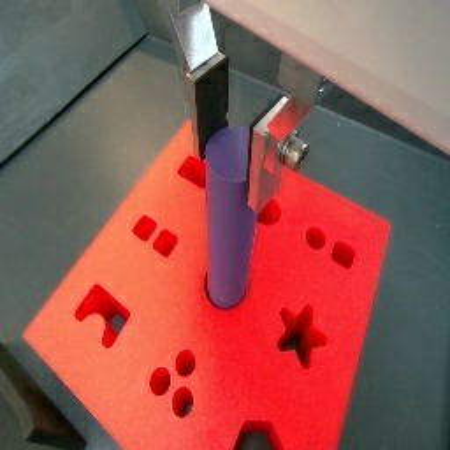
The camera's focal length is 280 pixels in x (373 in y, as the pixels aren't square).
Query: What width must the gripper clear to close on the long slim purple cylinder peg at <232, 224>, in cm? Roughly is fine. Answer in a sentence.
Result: To grasp the long slim purple cylinder peg at <232, 224>, the gripper must open about 3 cm.
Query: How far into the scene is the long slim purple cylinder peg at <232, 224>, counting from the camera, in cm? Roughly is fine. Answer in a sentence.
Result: The long slim purple cylinder peg at <232, 224> has a depth from the camera of 16 cm.
